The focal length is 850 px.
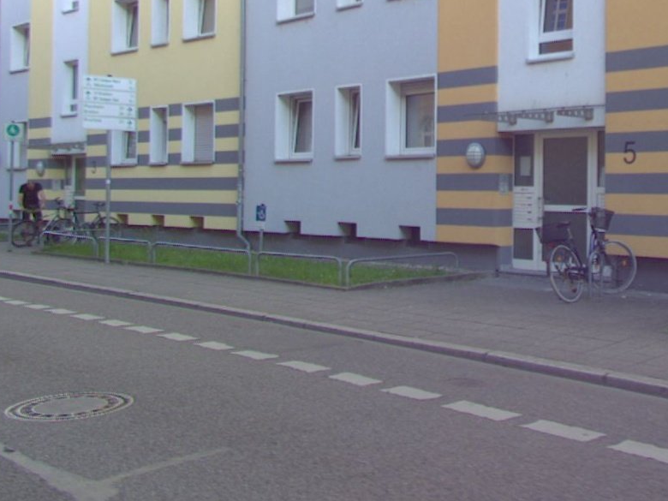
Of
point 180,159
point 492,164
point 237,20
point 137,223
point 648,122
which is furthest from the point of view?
point 137,223

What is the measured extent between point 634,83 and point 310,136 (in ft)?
27.6

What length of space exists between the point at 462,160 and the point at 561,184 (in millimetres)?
1736

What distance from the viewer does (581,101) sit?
38.7 ft

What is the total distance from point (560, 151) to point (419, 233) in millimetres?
3348

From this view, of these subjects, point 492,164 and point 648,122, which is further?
point 492,164

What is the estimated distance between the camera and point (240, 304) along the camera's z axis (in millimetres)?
11371

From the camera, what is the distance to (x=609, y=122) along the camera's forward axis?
37.2ft

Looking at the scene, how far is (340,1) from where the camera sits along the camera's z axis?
1604 centimetres

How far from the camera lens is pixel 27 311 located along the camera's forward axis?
1135 centimetres

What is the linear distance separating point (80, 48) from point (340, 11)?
10.4m

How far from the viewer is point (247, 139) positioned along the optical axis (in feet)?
60.5

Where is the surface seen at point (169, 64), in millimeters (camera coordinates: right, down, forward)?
(-3722, -4231, 20627)

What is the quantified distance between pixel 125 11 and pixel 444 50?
38.4 ft

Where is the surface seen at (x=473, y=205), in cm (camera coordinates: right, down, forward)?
(221, -68, 1347)

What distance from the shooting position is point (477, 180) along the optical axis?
1337cm

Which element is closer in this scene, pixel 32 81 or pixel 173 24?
pixel 173 24

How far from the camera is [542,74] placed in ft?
40.5

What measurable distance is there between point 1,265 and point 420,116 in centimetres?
860

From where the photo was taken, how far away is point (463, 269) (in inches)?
544

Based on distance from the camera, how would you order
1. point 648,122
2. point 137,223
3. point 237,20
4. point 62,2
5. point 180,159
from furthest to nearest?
point 62,2, point 137,223, point 180,159, point 237,20, point 648,122

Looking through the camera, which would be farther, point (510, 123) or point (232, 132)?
point (232, 132)

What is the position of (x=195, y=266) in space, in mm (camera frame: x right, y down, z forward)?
(-2298, 234, 15571)
